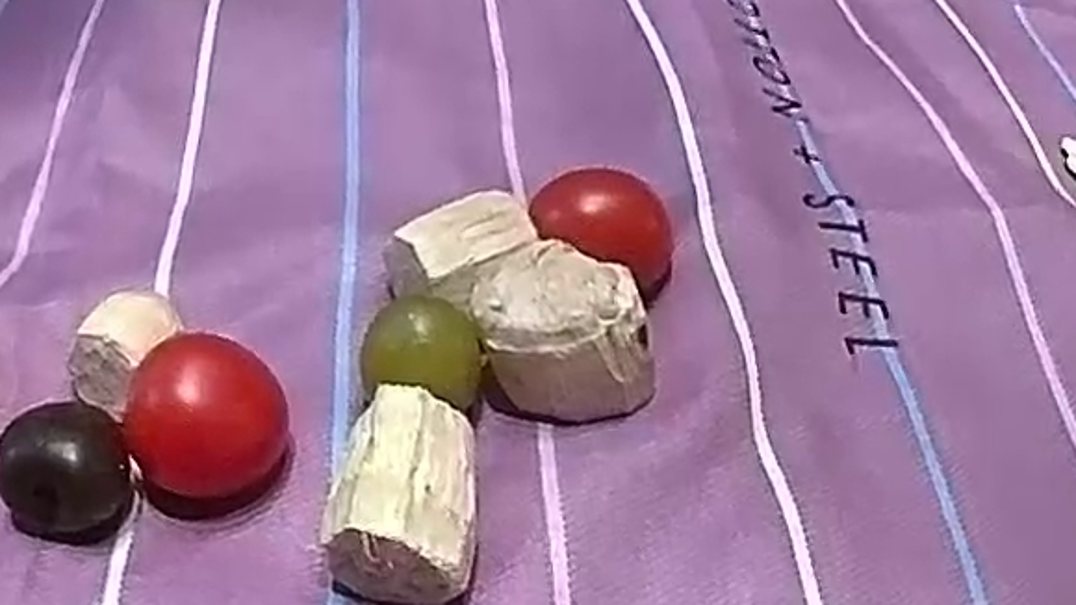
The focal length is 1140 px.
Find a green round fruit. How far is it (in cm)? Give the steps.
Location: (425, 347)
Edge pixels: (363, 336), (483, 361)
Span in pixels = √((483 − 363)² + (361 − 336)²) = 123 px
Real span ≈ 2.5 cm
Depth = focal length × real span / span in pixels = 1140 × 2.5 / 123 = 23.2 cm
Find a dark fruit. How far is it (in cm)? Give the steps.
Location: (65, 481)
Edge pixels: (41, 404), (83, 541)
Span in pixels = √((83 − 41)² + (541 − 404)²) = 143 px
Real span ≈ 2.8 cm
Depth = focal length × real span / span in pixels = 1140 × 2.8 / 143 = 22.3 cm
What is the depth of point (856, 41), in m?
0.347
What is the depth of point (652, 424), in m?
0.237
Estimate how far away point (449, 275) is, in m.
0.240
